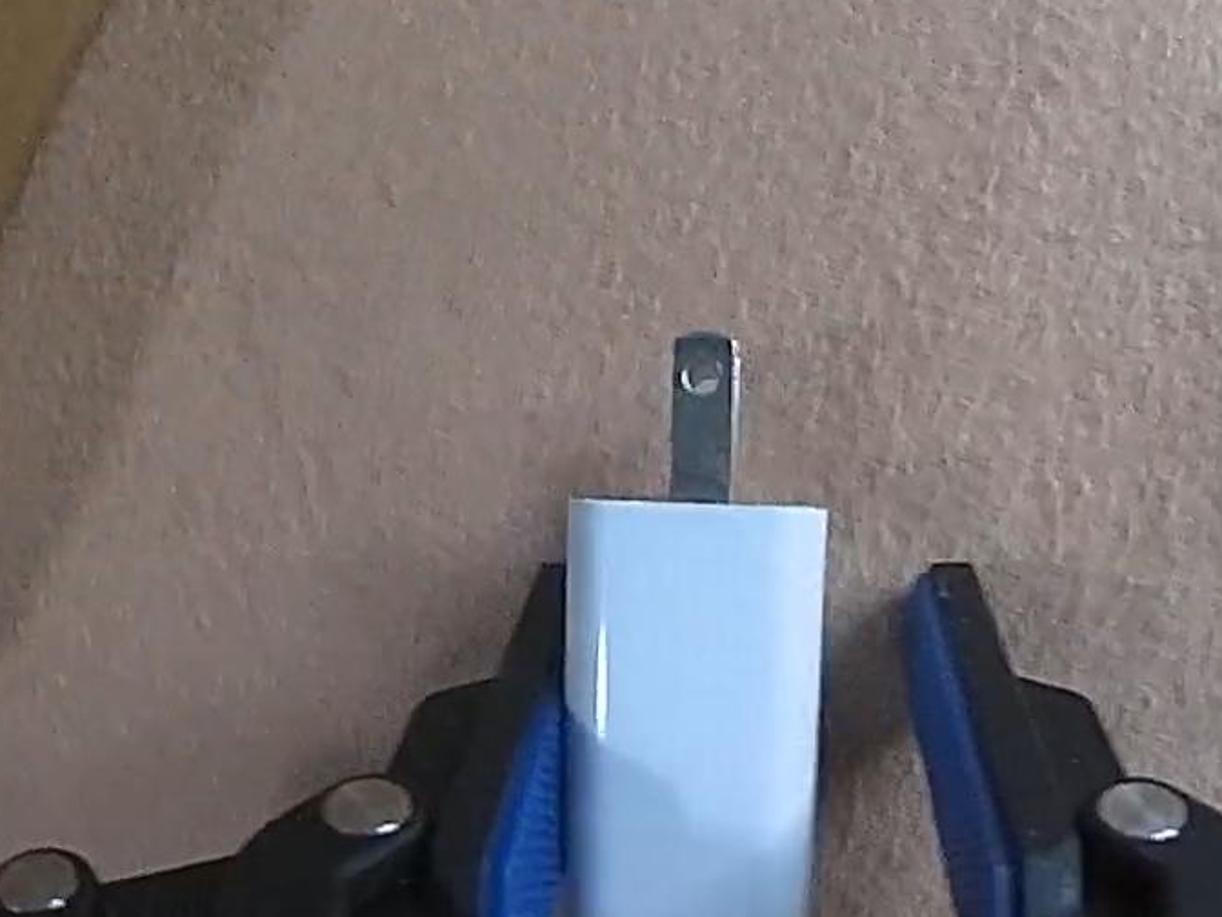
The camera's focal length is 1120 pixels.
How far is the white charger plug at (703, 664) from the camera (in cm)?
10.1
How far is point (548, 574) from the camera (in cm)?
11.5
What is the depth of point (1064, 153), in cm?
13.7
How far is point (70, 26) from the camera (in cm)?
14.2
